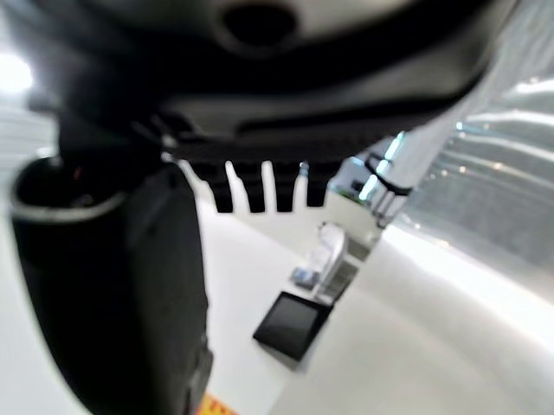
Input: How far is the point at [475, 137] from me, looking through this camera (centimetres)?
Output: 29.4 cm or so.
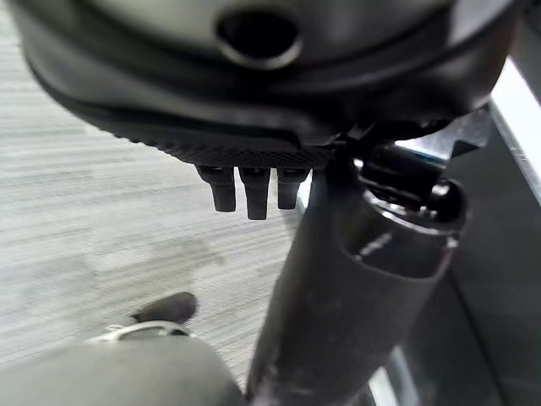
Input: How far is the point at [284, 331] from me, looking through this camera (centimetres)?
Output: 10.6 cm or so.
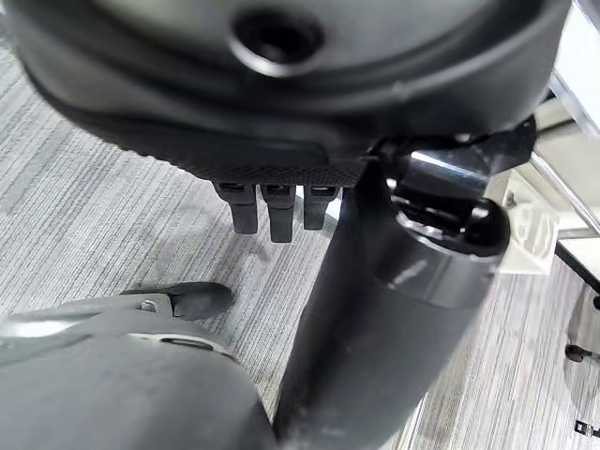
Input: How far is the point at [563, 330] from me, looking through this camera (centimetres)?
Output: 112.4 cm or so.
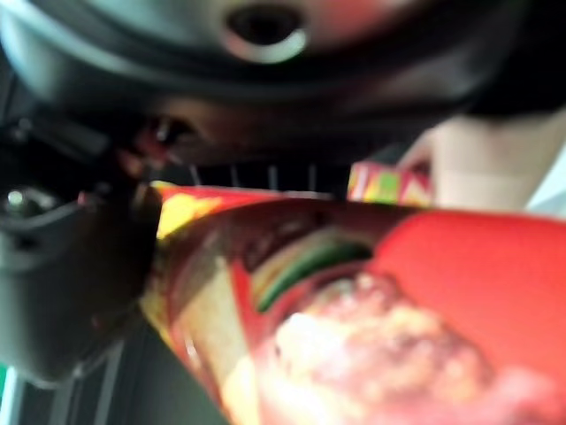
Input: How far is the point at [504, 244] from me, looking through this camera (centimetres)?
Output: 4.8 cm or so.
